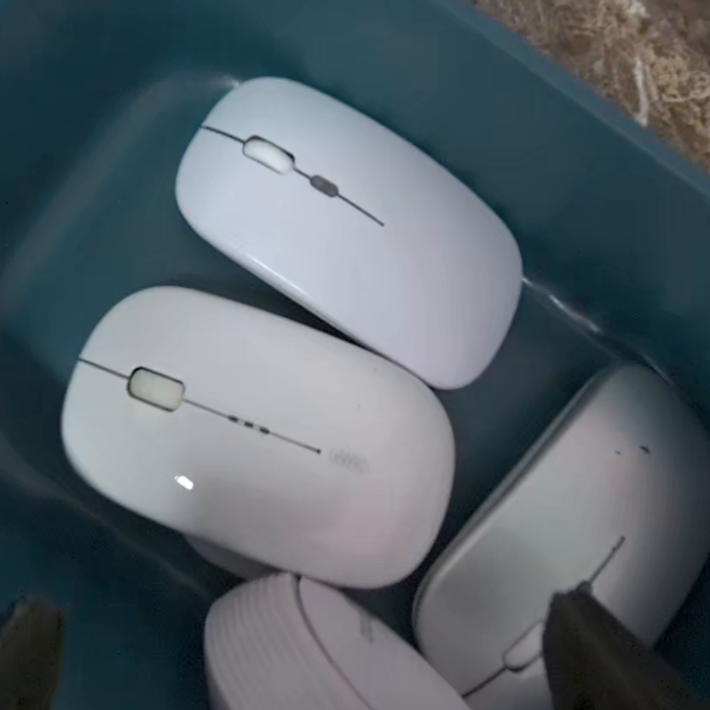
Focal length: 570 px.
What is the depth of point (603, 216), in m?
0.16
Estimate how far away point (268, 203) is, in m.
0.16
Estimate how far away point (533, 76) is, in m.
0.14
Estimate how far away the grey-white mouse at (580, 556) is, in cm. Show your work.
Physical span ≈ 5.8 cm
Endpoints: (498, 486), (665, 629)
Span in the image = √((665 - 498)² + (629 - 486)²) = 220 px
Depth = focal length · physical span / span in the image = 570 · 5.8 / 220 = 15.0 cm
